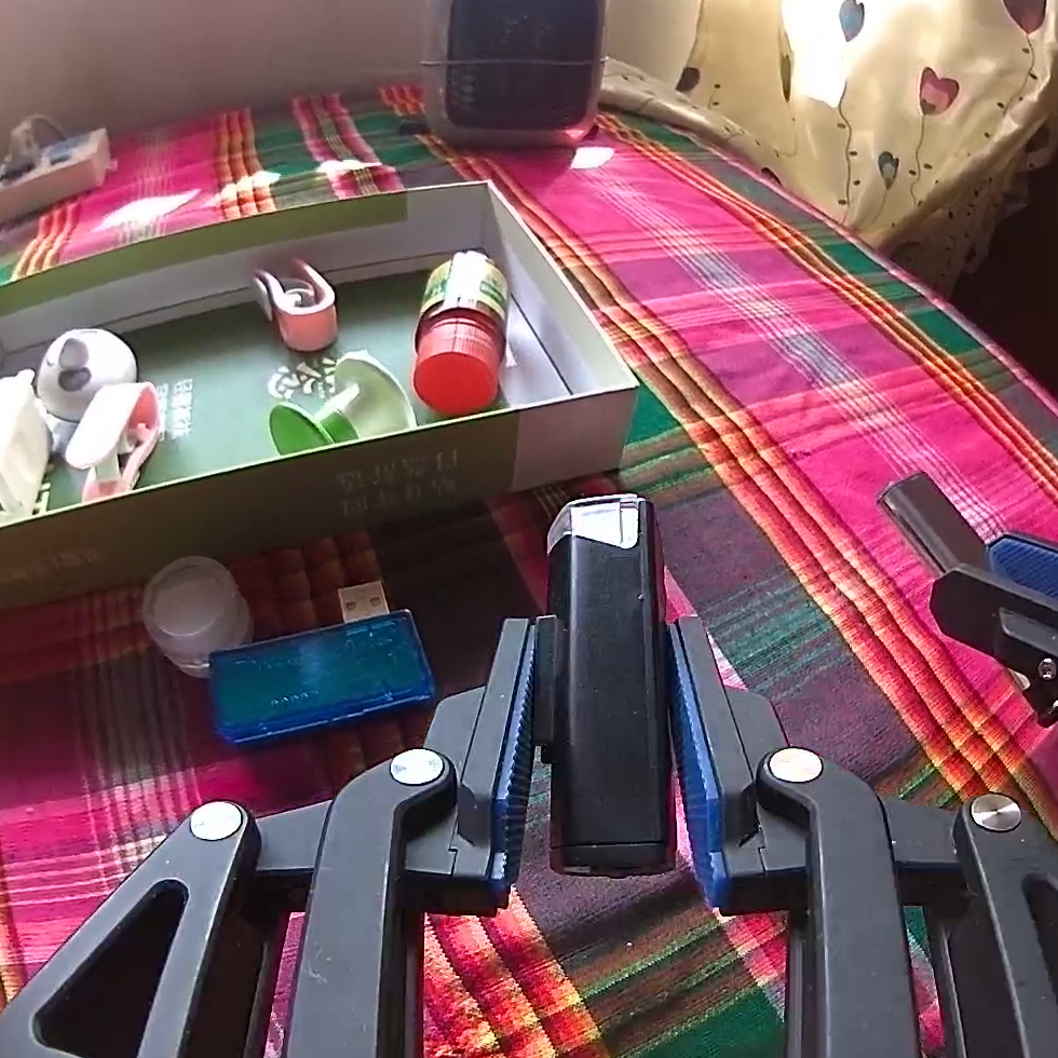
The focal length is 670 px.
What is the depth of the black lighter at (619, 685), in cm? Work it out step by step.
Actual size ~ 1.8 cm
Endpoints: (556, 688), (668, 684)
Apparent size = sqrt((668 - 556)**2 + (688 - 684)**2) = 112 px
Distance from the camera = focal length * actual size / apparent size = 670 * 1.8 / 112 = 10.8 cm
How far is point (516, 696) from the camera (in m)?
0.10
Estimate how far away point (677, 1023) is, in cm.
10.5
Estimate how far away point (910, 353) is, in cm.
29.9
